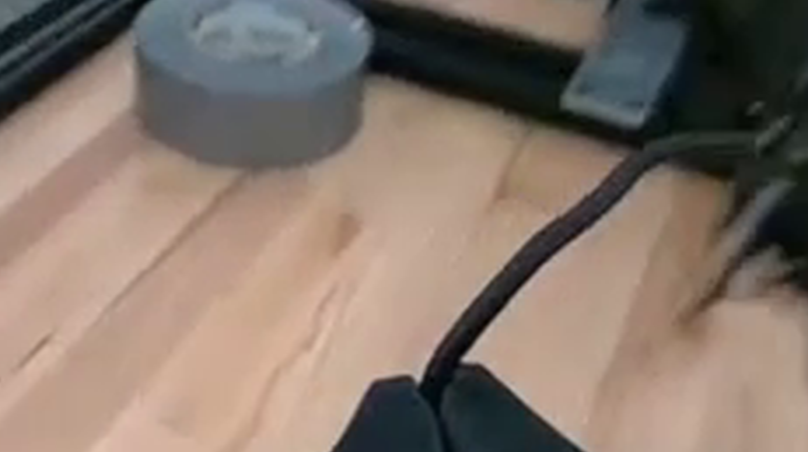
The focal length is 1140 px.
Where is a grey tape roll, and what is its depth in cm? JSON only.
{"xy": [250, 40], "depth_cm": 65.0}
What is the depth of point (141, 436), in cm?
47.2
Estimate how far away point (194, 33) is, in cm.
65.1
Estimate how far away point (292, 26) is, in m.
0.663
